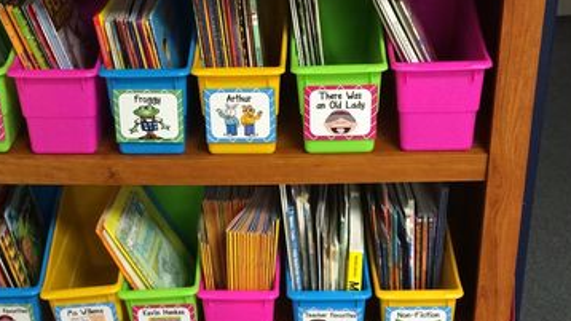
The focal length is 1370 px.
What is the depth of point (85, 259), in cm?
243.5
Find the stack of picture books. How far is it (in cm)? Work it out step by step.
Pixel: (407, 233)
Endpoints: (404, 182), (410, 289)
Span in the image = √((410 - 404)² + (289 - 182)²) = 107 px
Physical span ≈ 16.7 cm
Depth = focal length · physical span / span in the image = 1370 · 16.7 / 107 = 213.8 cm
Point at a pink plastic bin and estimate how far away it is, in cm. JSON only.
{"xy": [455, 69], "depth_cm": 196.6}
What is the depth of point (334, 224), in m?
2.155
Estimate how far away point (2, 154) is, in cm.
209.3
